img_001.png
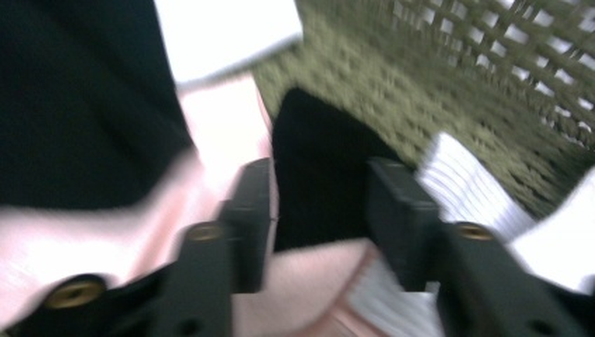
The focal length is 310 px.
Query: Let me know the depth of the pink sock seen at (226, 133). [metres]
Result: 0.126
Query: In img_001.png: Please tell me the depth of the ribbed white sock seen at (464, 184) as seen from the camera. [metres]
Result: 0.129
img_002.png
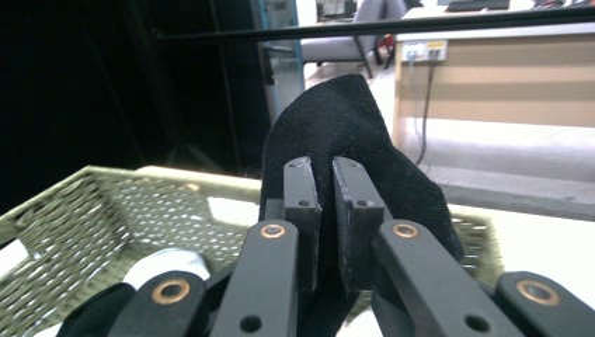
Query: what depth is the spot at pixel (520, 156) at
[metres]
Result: 1.592
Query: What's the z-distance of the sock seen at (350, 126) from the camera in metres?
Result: 0.124
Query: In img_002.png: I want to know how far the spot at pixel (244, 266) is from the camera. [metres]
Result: 0.061
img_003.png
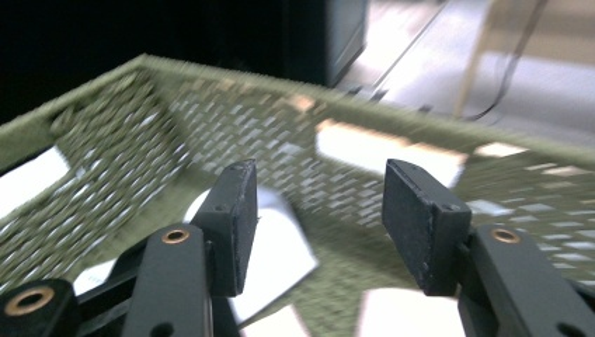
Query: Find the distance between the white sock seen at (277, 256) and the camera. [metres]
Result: 0.217
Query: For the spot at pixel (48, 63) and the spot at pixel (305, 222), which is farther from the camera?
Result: spot at pixel (48, 63)
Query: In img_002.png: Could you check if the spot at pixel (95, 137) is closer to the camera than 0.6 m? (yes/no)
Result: No.
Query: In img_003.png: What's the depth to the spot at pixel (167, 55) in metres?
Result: 1.224
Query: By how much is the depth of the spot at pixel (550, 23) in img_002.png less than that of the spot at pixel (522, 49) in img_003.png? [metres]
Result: 0.320
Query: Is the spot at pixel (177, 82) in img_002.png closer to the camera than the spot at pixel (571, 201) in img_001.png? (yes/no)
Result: No.
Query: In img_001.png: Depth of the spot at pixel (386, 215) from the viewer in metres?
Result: 0.087
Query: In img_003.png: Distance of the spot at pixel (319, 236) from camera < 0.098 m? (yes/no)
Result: No.
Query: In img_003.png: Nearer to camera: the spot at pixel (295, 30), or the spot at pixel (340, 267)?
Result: spot at pixel (340, 267)
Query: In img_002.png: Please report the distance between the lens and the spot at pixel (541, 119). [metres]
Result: 1.181
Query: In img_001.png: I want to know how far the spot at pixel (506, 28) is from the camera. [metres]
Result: 0.124
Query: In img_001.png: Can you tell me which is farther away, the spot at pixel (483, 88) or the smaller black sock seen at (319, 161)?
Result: spot at pixel (483, 88)
